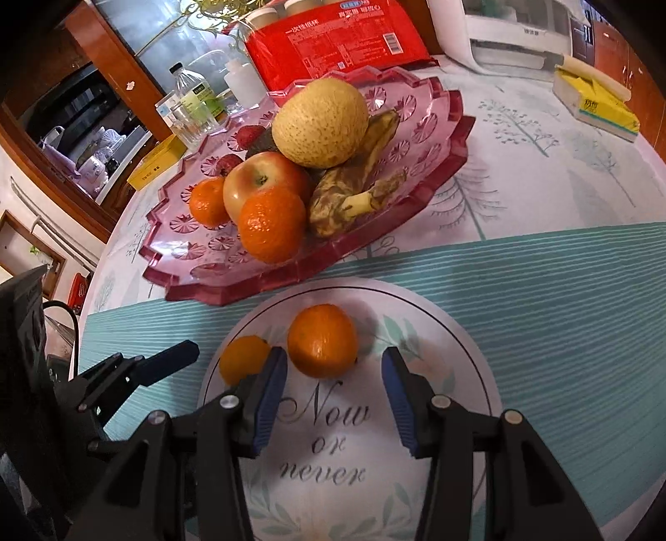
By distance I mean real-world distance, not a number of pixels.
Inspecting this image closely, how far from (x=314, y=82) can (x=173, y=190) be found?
0.560 feet

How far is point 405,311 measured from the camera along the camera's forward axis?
5.79 inches

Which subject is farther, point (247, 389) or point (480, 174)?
point (480, 174)

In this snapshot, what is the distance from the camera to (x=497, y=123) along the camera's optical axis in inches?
7.62

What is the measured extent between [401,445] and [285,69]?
0.465 meters

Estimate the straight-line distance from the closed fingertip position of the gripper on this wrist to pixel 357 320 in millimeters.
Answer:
33

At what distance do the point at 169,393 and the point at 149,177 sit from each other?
545mm

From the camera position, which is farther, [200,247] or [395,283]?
[200,247]

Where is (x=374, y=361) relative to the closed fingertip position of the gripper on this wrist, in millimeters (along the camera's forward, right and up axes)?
(11, 22, -6)

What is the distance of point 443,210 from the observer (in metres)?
0.169

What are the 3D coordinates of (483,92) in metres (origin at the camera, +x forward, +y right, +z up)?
(0.229, 0.208, 0.270)

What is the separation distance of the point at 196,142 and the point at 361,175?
0.394 meters

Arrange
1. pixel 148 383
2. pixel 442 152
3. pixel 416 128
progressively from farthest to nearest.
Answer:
pixel 416 128 > pixel 148 383 > pixel 442 152

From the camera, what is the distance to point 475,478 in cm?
9.1

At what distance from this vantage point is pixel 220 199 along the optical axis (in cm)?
18.4

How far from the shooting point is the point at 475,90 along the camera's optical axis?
23.5 centimetres

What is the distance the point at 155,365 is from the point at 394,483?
0.168m

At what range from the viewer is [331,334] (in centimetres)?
12.2

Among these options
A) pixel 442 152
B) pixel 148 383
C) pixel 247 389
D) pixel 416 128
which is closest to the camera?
pixel 247 389

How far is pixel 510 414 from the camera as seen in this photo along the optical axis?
2.51 inches

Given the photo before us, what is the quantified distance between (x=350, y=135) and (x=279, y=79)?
0.942ft

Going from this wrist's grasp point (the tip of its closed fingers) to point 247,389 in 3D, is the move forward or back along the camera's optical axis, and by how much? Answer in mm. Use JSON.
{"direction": "back", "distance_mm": 42}

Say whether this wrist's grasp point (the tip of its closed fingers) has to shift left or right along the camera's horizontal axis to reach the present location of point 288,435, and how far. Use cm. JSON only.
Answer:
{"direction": "left", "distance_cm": 2.9}

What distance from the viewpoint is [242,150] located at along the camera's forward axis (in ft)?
0.804

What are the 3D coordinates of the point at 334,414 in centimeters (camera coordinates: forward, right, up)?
(13.3, 0.0, -7.4)

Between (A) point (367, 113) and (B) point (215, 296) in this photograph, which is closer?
(B) point (215, 296)

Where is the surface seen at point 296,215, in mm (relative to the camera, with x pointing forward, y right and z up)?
(133, -20, 39)
